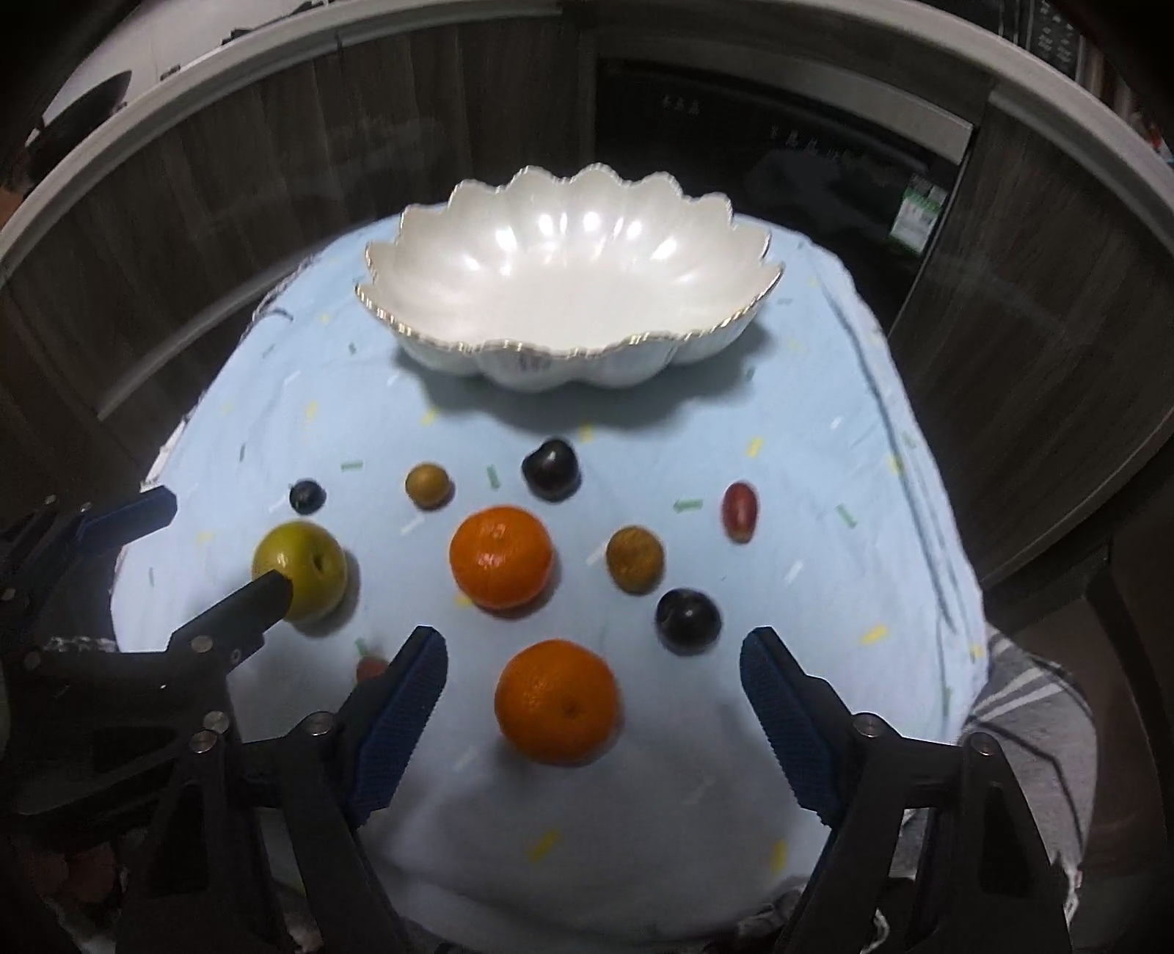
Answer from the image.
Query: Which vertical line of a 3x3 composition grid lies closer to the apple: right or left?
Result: left
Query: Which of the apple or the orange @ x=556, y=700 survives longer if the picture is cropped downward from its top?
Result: the orange
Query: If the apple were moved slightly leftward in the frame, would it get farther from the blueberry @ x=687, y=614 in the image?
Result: yes
